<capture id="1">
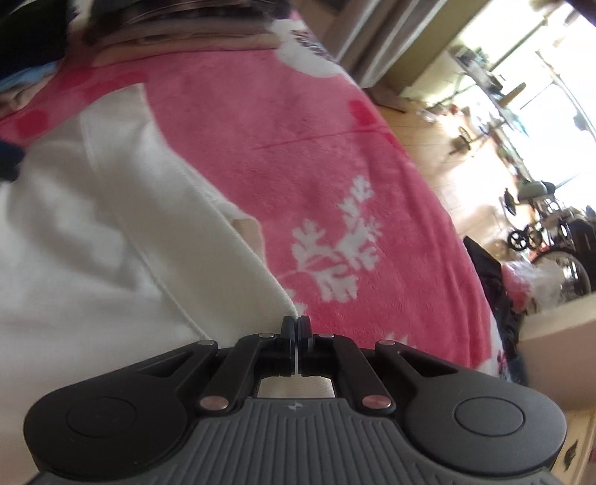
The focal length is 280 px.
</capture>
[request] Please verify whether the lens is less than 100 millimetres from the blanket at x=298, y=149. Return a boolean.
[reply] false
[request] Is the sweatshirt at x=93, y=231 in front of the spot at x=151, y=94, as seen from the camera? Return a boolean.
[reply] true
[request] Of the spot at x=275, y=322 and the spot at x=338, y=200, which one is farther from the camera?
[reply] the spot at x=338, y=200
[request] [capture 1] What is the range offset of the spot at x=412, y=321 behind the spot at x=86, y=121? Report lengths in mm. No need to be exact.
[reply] 75 millimetres
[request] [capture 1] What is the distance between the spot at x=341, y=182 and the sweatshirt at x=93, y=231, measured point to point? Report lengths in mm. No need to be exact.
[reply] 211 millimetres
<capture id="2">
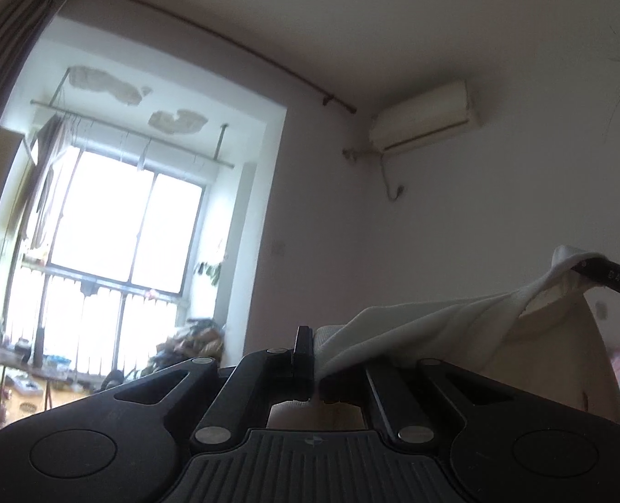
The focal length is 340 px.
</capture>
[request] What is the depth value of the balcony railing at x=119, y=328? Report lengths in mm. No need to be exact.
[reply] 2789 millimetres
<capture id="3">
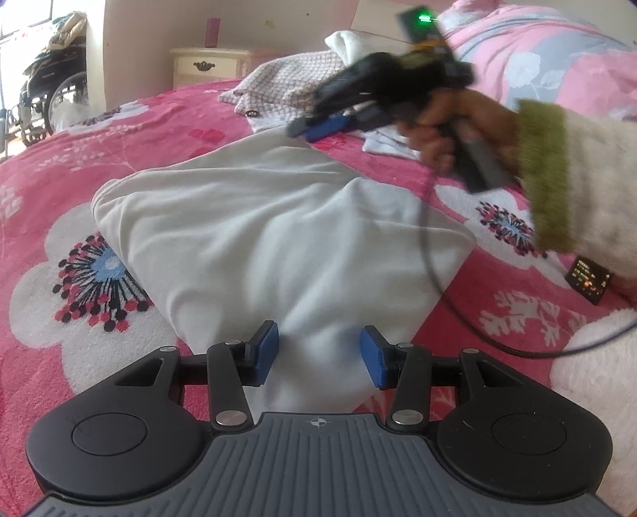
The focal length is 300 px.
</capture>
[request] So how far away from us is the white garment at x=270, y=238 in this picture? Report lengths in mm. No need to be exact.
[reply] 199 millimetres
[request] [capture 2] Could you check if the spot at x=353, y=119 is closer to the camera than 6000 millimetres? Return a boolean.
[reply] true
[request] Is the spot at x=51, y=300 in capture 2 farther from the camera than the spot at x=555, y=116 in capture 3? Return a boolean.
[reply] true
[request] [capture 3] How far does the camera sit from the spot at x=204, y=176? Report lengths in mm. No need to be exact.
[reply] 249 millimetres
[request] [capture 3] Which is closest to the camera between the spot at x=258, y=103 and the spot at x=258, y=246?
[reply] the spot at x=258, y=246
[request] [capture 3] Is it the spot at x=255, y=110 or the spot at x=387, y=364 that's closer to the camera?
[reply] the spot at x=387, y=364
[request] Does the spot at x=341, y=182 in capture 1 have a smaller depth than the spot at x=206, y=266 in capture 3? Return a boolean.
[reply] false
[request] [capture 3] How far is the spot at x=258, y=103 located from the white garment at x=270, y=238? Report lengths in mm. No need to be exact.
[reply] 460 millimetres
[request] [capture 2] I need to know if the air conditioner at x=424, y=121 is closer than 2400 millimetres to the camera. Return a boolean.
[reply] true
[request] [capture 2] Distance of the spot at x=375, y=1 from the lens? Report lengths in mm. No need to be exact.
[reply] 1465 millimetres
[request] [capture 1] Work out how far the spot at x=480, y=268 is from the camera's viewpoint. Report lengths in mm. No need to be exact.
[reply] 654 millimetres
